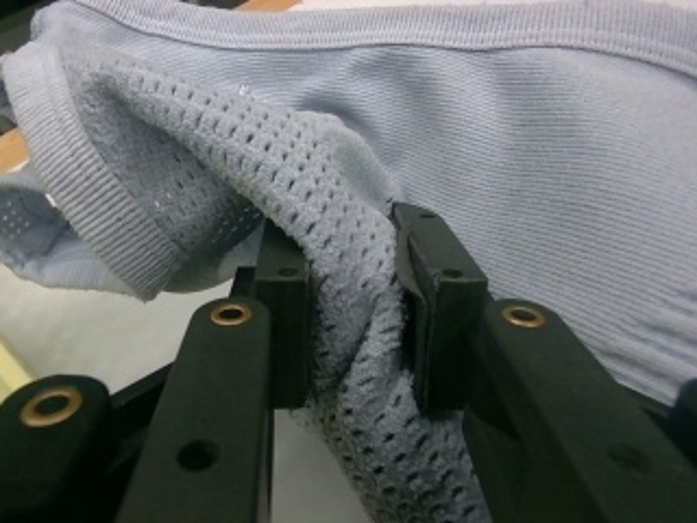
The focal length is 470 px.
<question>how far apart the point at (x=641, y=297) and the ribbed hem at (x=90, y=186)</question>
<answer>My estimate is 12.1 centimeters.</answer>
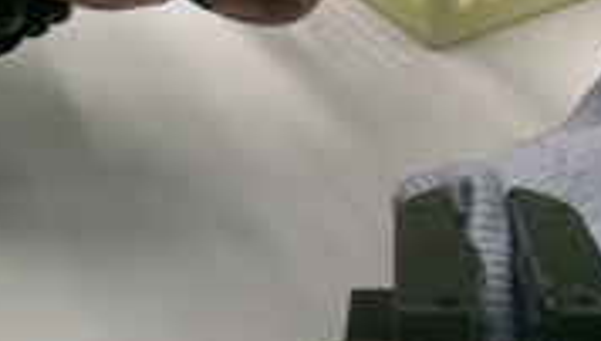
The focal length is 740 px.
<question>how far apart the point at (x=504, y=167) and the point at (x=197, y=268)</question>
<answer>My estimate is 12.2 centimeters.</answer>
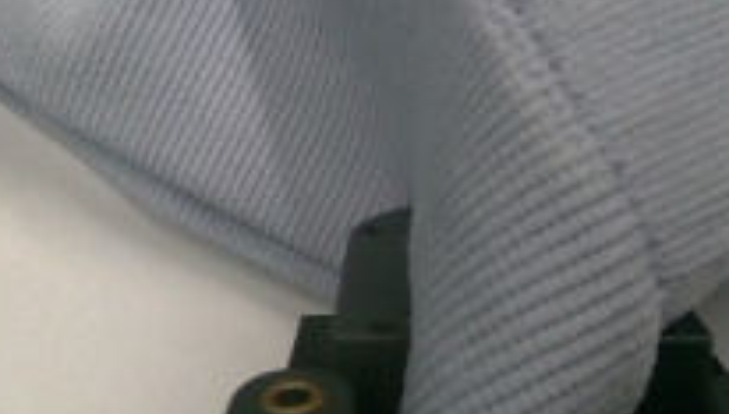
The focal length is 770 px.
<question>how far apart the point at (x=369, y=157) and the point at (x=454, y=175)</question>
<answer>My estimate is 2.5 centimeters.</answer>
